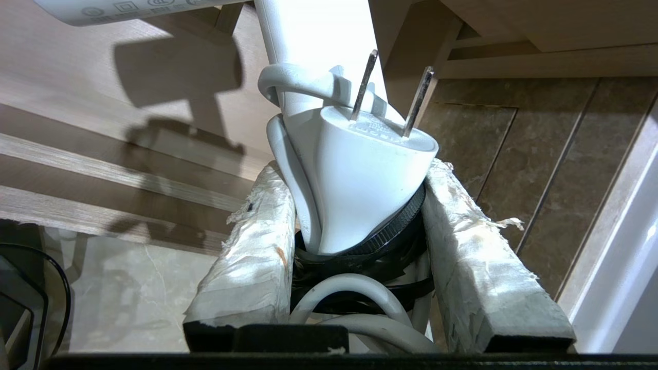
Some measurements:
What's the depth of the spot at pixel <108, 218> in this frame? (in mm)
268mm
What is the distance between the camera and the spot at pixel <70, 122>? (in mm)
397mm
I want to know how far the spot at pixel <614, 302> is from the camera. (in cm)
33.7cm
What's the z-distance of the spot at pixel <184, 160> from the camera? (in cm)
45.9cm
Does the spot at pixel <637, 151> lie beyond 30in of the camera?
no
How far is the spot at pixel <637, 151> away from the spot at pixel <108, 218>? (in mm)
486mm
